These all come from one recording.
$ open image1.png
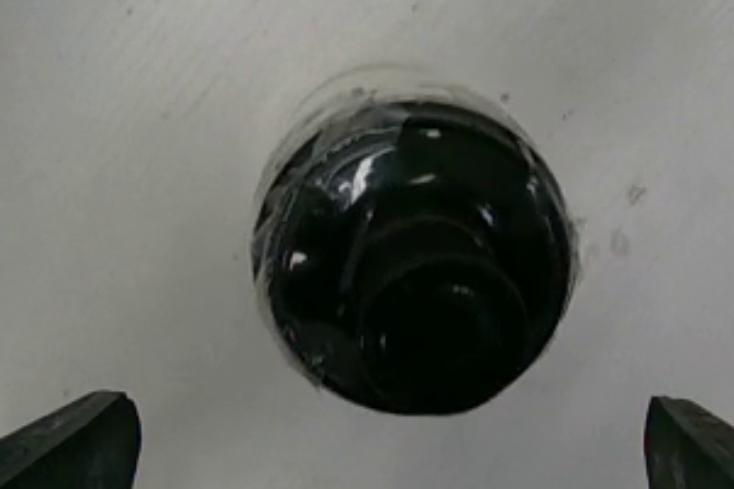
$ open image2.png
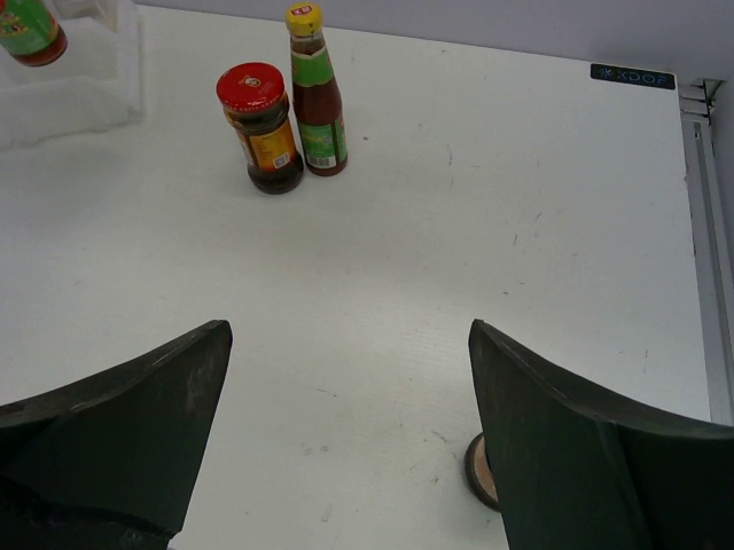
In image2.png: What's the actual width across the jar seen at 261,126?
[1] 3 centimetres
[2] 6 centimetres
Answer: 2
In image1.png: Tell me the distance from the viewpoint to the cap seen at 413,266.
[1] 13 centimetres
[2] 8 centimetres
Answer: 1
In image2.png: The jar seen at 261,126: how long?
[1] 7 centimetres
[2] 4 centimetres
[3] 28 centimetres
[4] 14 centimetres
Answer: 4
